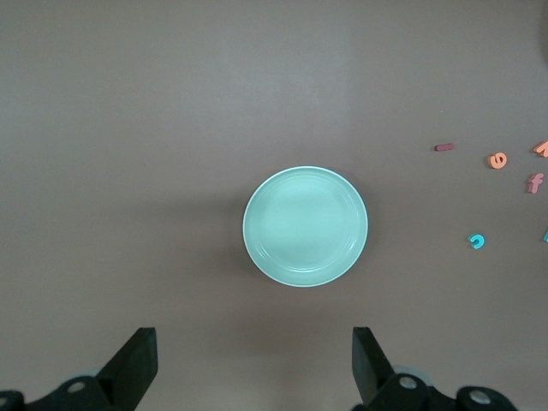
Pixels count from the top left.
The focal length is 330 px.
Measured in 3D, the distance from the spot at pixel (x=134, y=190) to the spot at pixel (x=199, y=185) is 10.4 cm.
Along the camera's viewing axis, the spot at pixel (x=66, y=163) is 51.1 cm out.
The direct distance between the spot at pixel (x=384, y=182) and the spot at pixel (x=223, y=36) works out to 33.2 cm.
The spot at pixel (x=199, y=185) has a depth from the camera of 52.5 cm.
